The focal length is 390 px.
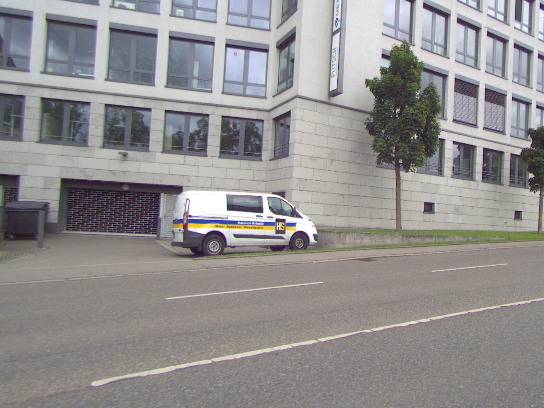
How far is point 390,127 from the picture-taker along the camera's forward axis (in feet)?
52.5

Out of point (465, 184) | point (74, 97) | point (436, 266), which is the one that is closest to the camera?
point (436, 266)

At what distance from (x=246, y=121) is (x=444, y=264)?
15.1 metres

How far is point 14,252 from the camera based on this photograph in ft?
44.6

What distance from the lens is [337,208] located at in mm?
18212

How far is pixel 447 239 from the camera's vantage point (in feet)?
51.7

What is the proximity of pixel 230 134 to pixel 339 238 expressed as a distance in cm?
985

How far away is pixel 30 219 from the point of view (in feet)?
55.4

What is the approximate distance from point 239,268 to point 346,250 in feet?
14.3

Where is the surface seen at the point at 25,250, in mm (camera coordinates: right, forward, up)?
(-7860, 13618, -1424)

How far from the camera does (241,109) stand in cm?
1997

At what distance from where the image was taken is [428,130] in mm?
16421

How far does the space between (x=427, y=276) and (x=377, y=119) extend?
10.1 m

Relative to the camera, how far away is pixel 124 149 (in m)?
19.1

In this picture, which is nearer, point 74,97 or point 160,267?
point 160,267

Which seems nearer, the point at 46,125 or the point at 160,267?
the point at 160,267

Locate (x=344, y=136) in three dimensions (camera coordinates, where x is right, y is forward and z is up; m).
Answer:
(3.48, 18.36, 3.09)

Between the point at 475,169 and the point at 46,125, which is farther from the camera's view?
the point at 475,169

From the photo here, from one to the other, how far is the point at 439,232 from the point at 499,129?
38.3 feet

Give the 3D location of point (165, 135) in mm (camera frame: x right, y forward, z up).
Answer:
(-5364, 20735, 3386)

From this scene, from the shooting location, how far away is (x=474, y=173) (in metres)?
22.3

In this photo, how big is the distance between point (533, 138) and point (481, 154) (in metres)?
4.16

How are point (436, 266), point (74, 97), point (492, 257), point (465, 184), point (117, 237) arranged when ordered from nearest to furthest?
point (436, 266) → point (492, 257) → point (117, 237) → point (74, 97) → point (465, 184)
